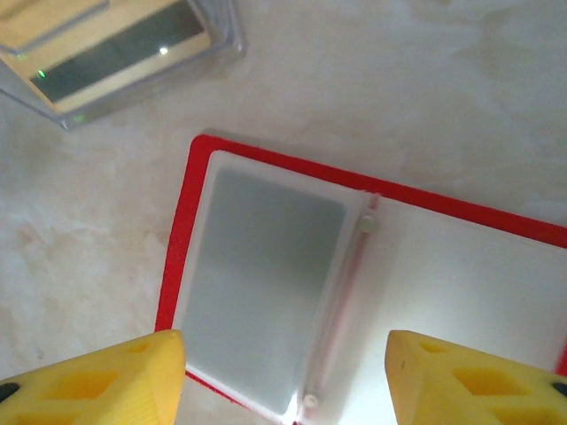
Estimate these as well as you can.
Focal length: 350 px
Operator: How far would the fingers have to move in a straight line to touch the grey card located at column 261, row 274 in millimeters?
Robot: About 45 mm.
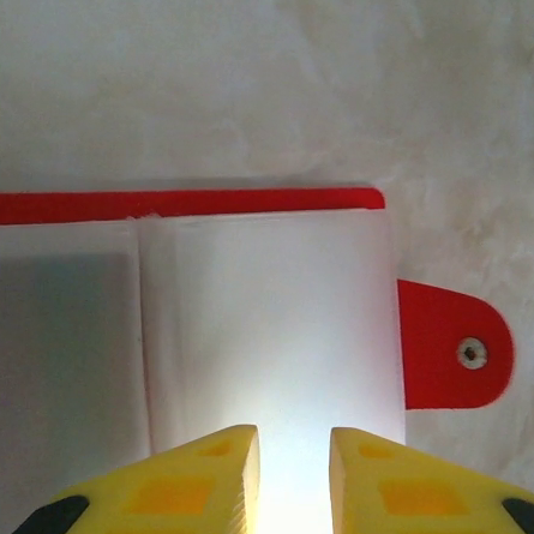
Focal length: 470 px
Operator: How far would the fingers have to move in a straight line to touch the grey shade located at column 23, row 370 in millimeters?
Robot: About 53 mm.
